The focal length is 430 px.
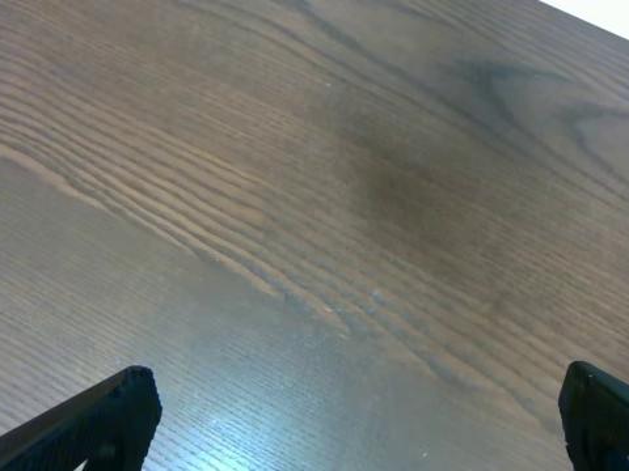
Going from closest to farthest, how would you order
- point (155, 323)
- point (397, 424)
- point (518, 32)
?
point (397, 424) < point (155, 323) < point (518, 32)

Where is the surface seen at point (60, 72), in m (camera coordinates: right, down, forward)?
(-0.220, -0.142, 0.388)

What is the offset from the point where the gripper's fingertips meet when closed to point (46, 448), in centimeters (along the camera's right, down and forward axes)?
(-4.7, -0.2, -2.9)

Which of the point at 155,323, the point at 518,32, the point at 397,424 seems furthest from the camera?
the point at 518,32

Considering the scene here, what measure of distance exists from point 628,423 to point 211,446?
1.015 ft

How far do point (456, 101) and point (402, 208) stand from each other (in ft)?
0.361

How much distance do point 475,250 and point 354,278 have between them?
10.1 cm

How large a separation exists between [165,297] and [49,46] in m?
0.251

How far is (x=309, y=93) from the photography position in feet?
1.222

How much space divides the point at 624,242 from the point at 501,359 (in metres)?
0.145

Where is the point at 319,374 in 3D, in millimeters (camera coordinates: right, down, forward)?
(4, 107, 326)

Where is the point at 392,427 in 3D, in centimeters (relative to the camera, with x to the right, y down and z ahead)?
(5.9, 14.5, 31.5)

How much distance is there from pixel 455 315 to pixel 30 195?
1.176 feet

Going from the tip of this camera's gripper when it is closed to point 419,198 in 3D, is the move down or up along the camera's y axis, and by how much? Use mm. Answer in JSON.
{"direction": "up", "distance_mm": 65}

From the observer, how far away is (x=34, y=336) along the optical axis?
34.3 cm

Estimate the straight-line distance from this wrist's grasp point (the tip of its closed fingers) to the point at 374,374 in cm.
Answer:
24.3

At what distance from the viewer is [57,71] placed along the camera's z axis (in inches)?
15.29

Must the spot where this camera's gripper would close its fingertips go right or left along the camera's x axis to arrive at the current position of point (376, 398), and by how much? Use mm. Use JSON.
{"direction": "right", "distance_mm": 41}

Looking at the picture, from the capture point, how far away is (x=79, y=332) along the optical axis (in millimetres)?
341

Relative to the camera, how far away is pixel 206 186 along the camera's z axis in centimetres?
36.0

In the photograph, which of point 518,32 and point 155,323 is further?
point 518,32

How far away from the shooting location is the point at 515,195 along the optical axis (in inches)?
13.59

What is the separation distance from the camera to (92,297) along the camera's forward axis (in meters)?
0.347

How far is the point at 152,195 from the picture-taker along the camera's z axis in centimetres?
36.1

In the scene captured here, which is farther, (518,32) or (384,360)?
(518,32)

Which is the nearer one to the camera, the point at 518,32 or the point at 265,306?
the point at 265,306

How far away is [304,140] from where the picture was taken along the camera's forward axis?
36.4 cm
